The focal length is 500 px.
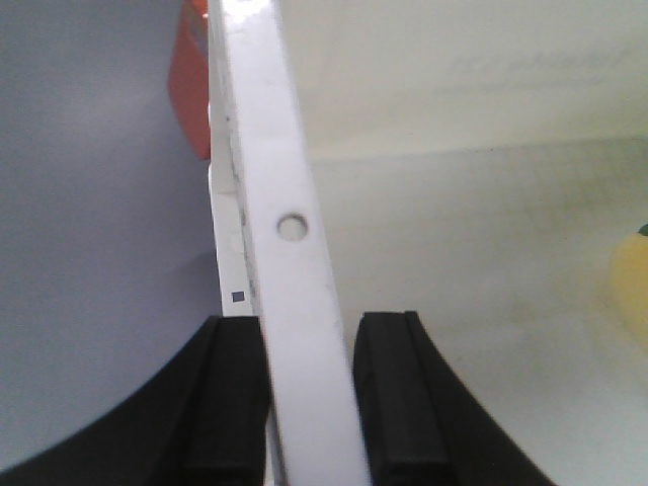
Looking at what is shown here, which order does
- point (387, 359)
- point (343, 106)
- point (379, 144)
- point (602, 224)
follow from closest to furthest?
1. point (387, 359)
2. point (343, 106)
3. point (379, 144)
4. point (602, 224)

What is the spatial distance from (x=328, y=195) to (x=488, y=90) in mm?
125

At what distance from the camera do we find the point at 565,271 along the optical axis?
360 millimetres

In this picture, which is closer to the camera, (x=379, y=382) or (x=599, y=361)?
(x=379, y=382)

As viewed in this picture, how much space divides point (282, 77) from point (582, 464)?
0.311 metres

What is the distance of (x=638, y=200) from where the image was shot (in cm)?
41.2

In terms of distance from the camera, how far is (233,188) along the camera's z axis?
30.6 centimetres

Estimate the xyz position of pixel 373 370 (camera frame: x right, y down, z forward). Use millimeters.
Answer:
(11, 26, 87)

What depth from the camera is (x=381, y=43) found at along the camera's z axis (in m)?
0.258

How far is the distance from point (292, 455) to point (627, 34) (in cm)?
31.2

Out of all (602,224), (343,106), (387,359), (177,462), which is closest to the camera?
(177,462)

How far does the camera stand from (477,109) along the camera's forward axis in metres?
0.333

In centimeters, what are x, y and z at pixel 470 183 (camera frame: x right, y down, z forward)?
(11.7, -2.7, 36.5)

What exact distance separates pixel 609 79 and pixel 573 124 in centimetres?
5.6

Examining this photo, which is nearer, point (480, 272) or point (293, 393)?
point (293, 393)

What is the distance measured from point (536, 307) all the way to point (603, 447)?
91 millimetres

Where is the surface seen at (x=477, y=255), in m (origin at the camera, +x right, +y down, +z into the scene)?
(0.114, 0.023, 0.341)

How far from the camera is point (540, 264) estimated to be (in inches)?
13.92

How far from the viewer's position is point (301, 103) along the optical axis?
0.984ft

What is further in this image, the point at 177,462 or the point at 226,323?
the point at 226,323

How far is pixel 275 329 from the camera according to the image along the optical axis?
93 mm

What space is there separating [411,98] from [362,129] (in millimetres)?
39

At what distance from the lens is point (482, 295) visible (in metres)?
0.333
